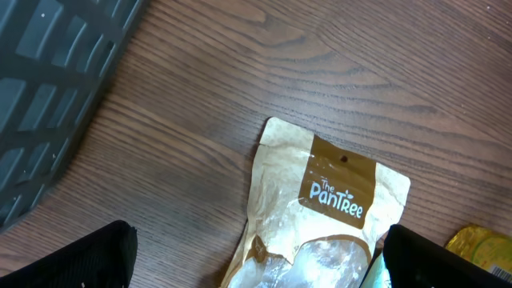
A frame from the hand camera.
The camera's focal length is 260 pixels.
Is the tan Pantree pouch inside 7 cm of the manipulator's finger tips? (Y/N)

N

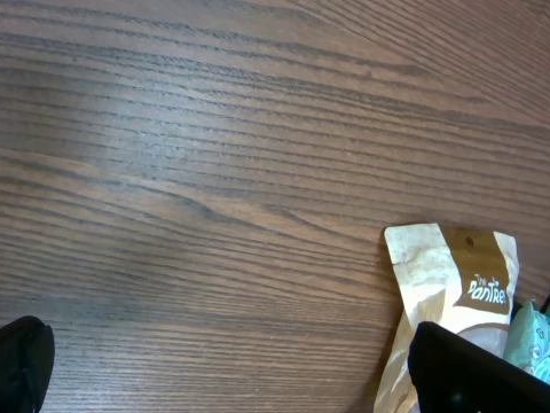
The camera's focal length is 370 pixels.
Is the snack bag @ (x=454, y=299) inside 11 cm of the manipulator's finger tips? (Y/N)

N

